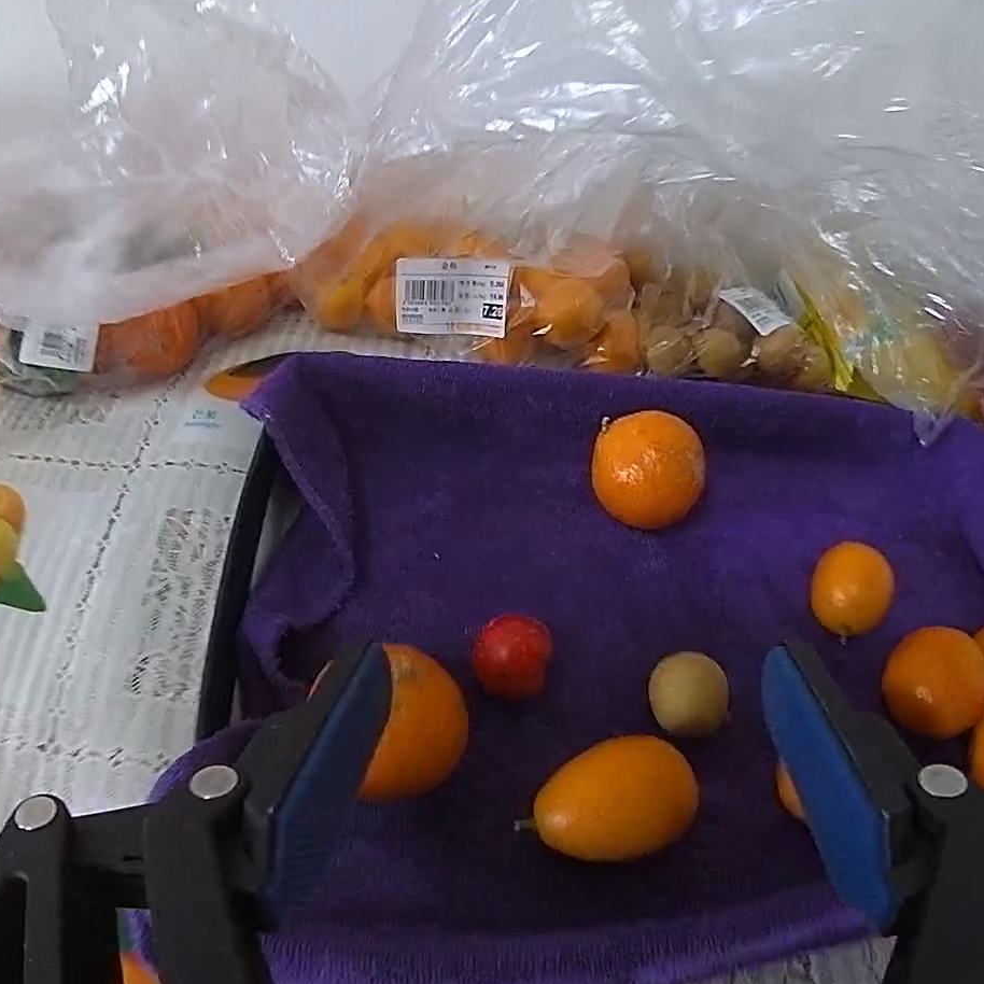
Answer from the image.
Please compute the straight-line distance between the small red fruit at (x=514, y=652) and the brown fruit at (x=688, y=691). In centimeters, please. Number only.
5.1
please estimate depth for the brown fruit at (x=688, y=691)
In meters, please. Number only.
0.183
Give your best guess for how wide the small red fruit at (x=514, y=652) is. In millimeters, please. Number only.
22
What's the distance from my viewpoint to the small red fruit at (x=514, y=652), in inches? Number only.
7.1
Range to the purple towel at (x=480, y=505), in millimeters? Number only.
243
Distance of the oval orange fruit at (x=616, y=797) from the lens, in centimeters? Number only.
14.8
